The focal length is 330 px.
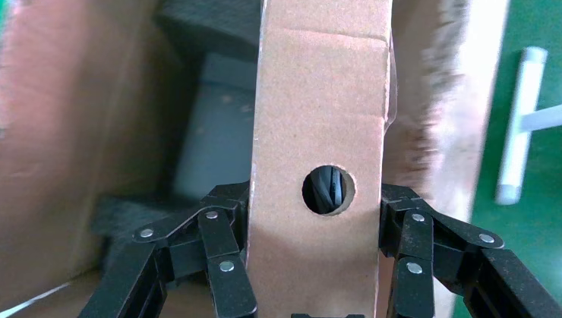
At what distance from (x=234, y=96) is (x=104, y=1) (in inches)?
8.00

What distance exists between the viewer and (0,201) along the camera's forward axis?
238mm

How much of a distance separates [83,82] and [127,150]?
11.4 cm

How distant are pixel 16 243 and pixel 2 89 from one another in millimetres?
120

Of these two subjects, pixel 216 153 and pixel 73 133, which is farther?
pixel 216 153

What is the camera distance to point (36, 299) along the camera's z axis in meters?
0.298

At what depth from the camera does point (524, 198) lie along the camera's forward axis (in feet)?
3.744

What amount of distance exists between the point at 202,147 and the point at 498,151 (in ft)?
3.650

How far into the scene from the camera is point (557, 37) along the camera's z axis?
115.9 centimetres

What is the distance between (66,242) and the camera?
1.062 ft

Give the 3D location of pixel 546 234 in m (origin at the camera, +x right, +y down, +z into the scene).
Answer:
(0.947, 0.271, 1.134)

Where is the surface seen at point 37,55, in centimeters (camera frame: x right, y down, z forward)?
(-17.5, -7.4, 24.4)

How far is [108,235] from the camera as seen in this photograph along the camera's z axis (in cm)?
39.6

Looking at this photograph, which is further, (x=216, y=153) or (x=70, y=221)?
(x=216, y=153)

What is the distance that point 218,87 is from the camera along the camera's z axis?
0.475 m

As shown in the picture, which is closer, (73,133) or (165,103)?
(73,133)

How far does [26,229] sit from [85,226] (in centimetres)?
8.3

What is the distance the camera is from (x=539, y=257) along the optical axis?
112.6 cm

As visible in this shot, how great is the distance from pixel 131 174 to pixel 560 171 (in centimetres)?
140.5

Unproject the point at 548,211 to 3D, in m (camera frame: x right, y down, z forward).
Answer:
(0.961, 0.188, 1.141)

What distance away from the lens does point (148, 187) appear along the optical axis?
45.2 centimetres
